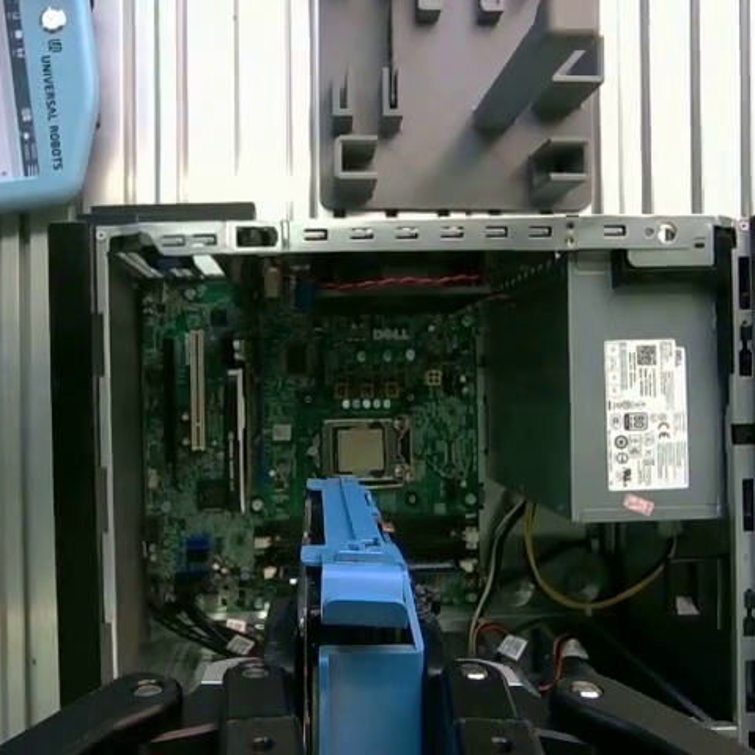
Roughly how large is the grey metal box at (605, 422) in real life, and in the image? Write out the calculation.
Physical span ≈ 13.8 cm
Edges: (602, 251), (608, 520)
Span in pixels = sqrt((608 - 602)^2 + (520 - 251)^2) = 269 px
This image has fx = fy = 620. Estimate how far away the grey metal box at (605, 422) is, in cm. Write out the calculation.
Distance from the camera = focal length * physical span / span in pixels = 620 * 13.8 / 269 = 31.8 cm
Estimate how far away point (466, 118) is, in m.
0.47
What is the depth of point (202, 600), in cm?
44.7
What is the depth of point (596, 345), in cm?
31.7
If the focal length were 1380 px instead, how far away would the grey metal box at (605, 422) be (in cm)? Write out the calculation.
Distance from the camera = focal length * physical span / span in pixels = 1380 * 13.8 / 269 = 70.8 cm
